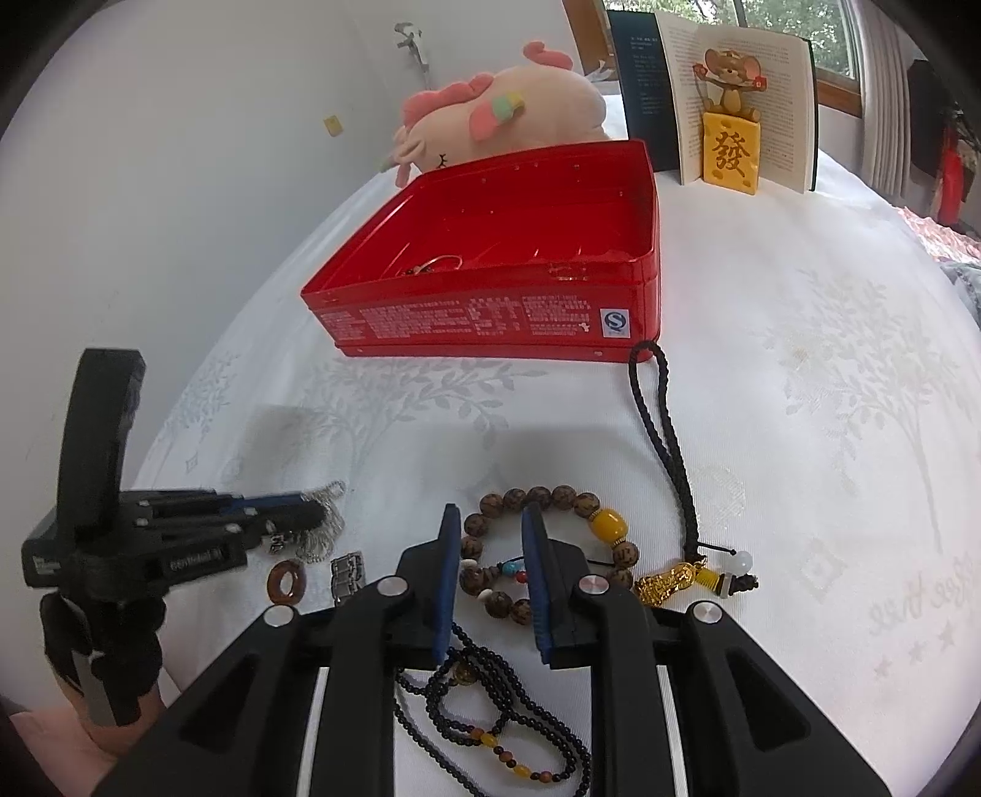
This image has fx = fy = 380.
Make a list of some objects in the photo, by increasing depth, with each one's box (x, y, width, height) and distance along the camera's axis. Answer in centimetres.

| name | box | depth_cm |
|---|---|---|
| black bead necklace | [394, 623, 197, 174] | 12.7 |
| brown wooden bead bracelet | [459, 485, 180, 140] | 14.9 |
| brown ring | [267, 560, 39, 46] | 18.3 |
| red metal box | [302, 141, 358, 221] | 29.6 |
| pink plush toy | [383, 41, 225, 147] | 34.4 |

